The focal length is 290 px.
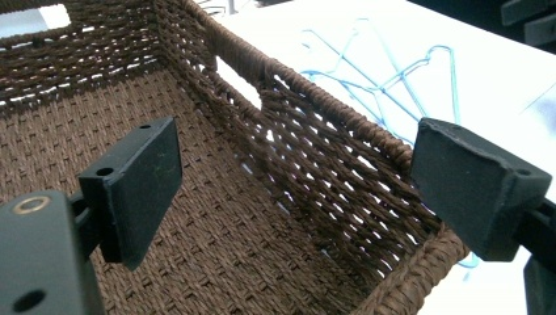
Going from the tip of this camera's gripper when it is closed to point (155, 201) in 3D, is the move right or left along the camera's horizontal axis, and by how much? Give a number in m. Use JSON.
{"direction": "left", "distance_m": 0.040}

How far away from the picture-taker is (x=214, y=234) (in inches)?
8.66

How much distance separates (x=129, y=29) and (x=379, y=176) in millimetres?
336

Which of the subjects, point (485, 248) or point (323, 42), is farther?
point (323, 42)

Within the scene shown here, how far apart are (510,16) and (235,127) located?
1.171 feet

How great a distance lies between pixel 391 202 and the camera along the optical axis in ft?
0.478

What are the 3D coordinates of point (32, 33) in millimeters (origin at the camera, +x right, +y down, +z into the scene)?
(-246, -124, 283)

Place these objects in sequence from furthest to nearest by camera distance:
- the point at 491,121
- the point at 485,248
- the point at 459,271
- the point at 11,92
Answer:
the point at 491,121
the point at 11,92
the point at 459,271
the point at 485,248

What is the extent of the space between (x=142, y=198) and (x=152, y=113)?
265 mm

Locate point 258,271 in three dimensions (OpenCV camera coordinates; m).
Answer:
(-0.014, 0.081, 0.202)

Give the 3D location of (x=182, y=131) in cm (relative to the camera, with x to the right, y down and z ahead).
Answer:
(-9.9, -2.7, 29.5)

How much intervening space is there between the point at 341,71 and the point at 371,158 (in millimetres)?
286

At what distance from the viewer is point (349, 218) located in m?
0.177

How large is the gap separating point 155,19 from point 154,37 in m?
0.023

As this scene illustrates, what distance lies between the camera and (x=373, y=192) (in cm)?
15.4

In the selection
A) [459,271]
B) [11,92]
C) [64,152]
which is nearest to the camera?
[459,271]

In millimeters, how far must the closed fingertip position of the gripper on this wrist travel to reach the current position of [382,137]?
55

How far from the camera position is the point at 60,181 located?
0.803 ft

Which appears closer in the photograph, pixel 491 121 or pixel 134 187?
pixel 134 187

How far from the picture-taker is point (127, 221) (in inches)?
2.70

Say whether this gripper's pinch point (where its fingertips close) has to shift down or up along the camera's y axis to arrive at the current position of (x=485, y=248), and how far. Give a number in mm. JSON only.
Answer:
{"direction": "down", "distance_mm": 27}

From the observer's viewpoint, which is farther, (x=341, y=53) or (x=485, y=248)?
(x=341, y=53)

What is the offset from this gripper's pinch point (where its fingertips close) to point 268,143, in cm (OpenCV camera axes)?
(-1.2, -0.6, 11.4)

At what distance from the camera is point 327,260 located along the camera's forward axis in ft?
0.693

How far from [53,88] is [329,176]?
1.095 feet

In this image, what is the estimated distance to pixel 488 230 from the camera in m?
0.068

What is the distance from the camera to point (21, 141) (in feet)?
0.898
